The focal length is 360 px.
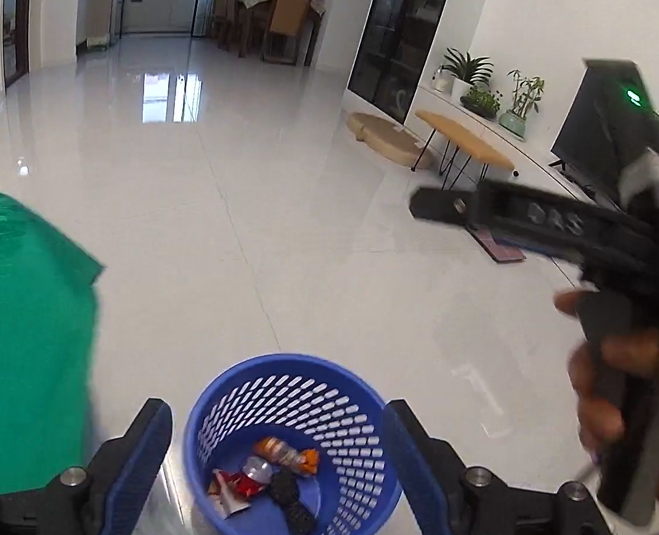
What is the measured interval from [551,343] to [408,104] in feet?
5.65

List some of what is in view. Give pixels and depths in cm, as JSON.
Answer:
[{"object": "blue perforated basket", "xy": [215, 410], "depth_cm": 40.2}]

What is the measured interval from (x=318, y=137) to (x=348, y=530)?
71.09 inches

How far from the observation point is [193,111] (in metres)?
1.77

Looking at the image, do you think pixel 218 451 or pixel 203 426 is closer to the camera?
pixel 203 426

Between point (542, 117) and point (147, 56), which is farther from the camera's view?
point (147, 56)

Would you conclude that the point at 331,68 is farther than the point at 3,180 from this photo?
Yes

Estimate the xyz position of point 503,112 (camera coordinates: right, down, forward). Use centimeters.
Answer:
(100.6, -88.4, 174.7)

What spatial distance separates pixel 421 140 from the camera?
2138 millimetres

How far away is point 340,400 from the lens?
1.582 feet

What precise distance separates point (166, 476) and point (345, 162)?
1507 millimetres

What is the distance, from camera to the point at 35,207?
2.871ft

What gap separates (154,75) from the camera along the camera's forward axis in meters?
2.26

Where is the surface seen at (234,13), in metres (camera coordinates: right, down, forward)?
(-0.943, -2.978, 3.338)

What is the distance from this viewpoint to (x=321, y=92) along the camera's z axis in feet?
8.98

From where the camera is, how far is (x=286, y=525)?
452 mm

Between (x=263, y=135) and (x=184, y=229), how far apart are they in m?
0.89

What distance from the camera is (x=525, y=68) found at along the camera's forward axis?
159.2 centimetres
